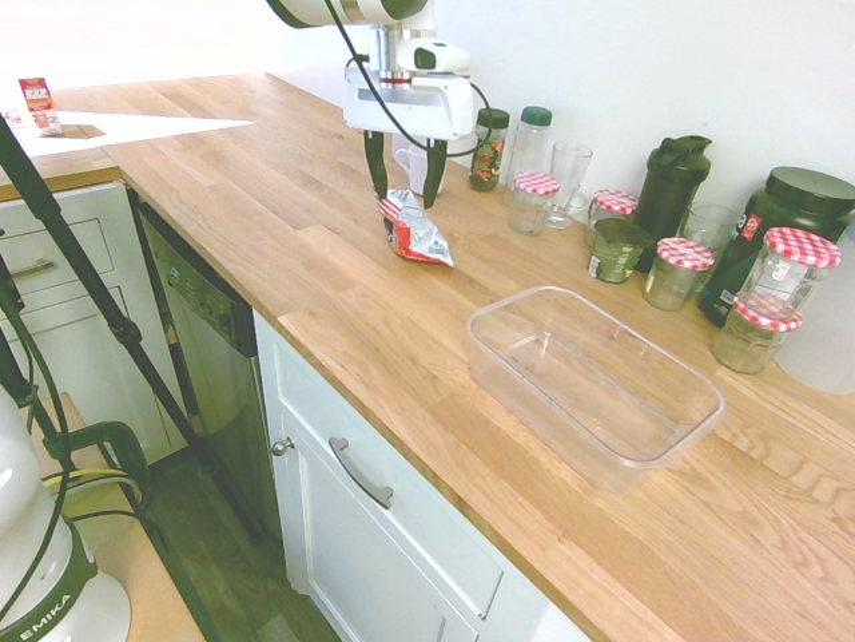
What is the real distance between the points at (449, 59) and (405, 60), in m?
0.06
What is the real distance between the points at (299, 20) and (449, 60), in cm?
17.8
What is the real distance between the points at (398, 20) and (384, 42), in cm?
3.0
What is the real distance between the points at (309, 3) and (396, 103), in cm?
16.1
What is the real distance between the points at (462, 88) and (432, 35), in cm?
7.8
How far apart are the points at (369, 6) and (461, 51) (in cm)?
13.8
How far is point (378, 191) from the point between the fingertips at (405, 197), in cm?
4.3
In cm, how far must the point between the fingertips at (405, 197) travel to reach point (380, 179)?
4.6
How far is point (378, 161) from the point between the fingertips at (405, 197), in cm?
6.3
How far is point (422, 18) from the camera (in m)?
0.63
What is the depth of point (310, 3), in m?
0.57
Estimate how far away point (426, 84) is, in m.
0.65
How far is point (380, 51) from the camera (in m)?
0.64
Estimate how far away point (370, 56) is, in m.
0.66
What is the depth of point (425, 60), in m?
0.62
